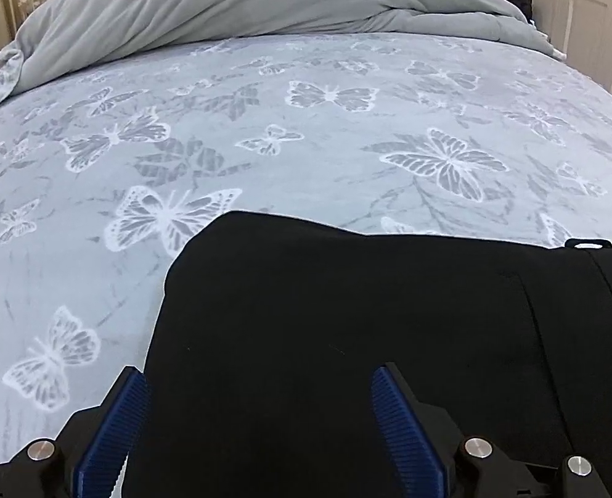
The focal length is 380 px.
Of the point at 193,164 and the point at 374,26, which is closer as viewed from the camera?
the point at 193,164

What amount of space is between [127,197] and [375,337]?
0.258 m

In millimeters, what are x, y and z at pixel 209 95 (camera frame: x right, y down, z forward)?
(-133, -221, 505)

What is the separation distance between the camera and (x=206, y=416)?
0.152 m

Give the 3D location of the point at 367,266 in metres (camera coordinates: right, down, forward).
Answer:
(0.034, 0.009, 0.213)

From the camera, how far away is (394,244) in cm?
22.7

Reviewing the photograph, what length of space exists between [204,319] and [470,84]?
1.959ft

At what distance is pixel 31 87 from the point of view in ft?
2.273

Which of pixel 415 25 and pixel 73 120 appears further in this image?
pixel 415 25

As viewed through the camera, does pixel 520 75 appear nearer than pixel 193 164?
No

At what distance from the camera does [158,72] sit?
639 millimetres

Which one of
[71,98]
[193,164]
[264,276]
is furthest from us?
[71,98]

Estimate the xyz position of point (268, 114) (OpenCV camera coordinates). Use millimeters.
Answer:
(-42, -163, 443)

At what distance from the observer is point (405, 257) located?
21.9 centimetres

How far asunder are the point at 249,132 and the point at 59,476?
39.2 centimetres

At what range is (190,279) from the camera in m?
0.208

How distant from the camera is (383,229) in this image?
0.284 m

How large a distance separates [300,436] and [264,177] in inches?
9.39

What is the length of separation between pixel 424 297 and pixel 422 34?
3.117ft

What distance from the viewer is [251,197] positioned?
31.5cm

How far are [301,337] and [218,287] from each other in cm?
5.5

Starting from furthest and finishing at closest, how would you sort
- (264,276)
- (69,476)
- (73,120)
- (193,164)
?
(73,120), (193,164), (264,276), (69,476)

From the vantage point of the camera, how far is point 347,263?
214mm
